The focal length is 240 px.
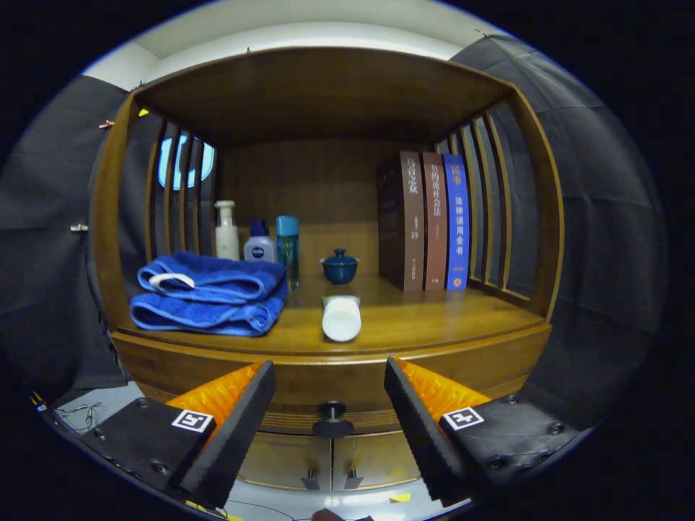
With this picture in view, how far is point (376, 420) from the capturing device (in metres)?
0.183

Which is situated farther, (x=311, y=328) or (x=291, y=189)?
(x=291, y=189)

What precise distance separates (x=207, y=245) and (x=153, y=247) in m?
0.169

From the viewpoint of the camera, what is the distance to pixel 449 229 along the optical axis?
369mm

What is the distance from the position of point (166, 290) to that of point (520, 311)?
0.437 metres

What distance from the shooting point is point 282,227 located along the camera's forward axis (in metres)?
0.373

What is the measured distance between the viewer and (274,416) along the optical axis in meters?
0.179

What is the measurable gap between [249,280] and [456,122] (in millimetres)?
489

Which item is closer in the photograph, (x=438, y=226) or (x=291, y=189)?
(x=438, y=226)

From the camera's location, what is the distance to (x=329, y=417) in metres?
0.166

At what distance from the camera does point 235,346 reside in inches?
7.36

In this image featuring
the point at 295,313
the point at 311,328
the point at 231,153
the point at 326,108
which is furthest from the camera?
the point at 231,153

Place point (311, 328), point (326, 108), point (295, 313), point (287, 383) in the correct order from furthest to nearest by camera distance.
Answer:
point (326, 108) > point (295, 313) > point (311, 328) > point (287, 383)

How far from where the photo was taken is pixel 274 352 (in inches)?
7.43

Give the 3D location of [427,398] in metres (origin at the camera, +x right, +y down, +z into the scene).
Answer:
(0.039, 0.073, 0.089)

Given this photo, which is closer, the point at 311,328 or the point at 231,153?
the point at 311,328

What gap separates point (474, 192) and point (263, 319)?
0.412 m

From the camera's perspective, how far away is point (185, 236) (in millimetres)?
366

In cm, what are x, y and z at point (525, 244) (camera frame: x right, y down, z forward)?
(67.4, -7.5, 71.0)

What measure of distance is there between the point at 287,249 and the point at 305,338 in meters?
0.212

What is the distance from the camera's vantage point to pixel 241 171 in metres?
0.494

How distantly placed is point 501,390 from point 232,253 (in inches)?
18.97

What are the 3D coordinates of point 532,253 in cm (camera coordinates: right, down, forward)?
(68.9, -3.9, 68.2)
